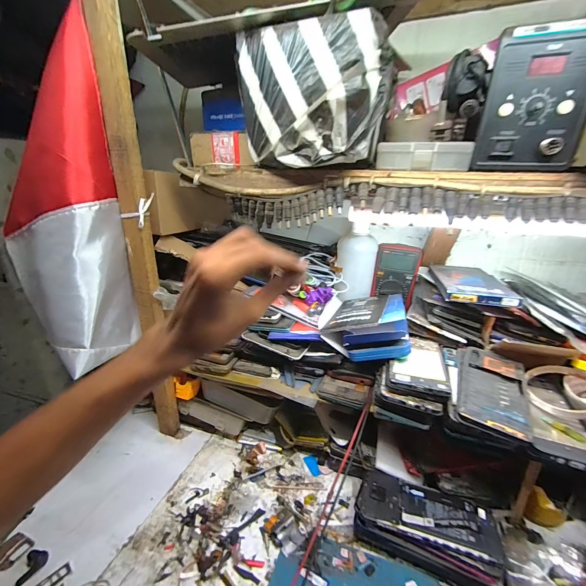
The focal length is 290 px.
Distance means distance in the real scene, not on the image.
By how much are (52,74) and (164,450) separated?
579mm

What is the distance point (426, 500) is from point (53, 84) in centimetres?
69.0

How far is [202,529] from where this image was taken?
39.3 centimetres

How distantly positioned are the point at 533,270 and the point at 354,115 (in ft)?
1.575

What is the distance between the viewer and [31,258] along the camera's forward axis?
39.0 centimetres

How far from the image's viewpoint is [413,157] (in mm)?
360

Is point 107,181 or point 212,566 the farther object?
point 107,181

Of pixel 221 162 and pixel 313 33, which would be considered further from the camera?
pixel 221 162

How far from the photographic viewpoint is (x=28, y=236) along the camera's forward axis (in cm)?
39.1

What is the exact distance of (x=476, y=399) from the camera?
0.356 metres

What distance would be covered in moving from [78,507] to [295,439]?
34.4 centimetres

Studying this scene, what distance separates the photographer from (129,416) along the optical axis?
62.5 cm

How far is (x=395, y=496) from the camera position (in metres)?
0.378

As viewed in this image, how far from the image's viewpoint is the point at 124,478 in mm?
490

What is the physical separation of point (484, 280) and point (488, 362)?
0.509 ft

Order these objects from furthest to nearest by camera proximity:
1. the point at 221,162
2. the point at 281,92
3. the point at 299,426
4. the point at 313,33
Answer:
1. the point at 299,426
2. the point at 221,162
3. the point at 281,92
4. the point at 313,33

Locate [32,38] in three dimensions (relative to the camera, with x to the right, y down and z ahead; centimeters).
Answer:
(-45.3, -44.2, 52.4)

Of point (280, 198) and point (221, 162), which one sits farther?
point (221, 162)

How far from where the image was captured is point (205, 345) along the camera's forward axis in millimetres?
246

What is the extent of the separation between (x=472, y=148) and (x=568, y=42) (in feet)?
0.362

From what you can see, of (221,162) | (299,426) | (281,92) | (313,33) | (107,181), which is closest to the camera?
(313,33)

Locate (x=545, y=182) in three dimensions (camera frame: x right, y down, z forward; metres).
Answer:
(0.278, -0.121, 0.322)

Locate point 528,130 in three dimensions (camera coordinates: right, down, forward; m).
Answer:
(0.254, -0.174, 0.317)
